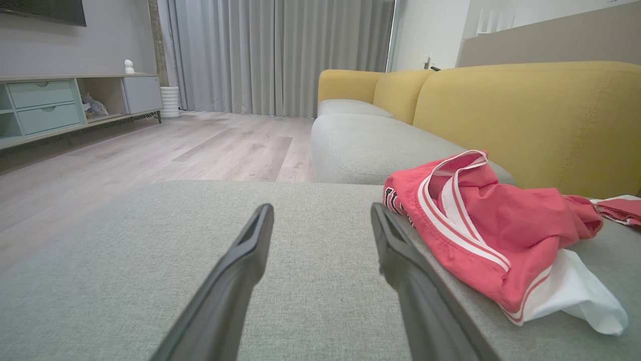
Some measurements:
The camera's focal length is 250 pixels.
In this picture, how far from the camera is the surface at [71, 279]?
About 22.4 centimetres
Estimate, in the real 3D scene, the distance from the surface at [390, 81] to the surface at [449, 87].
About 103.5 centimetres
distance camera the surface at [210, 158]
About 170.3 centimetres
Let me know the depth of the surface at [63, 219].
About 92.9 centimetres
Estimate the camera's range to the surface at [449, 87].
About 123.5 centimetres
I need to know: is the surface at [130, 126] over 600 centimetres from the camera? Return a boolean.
False
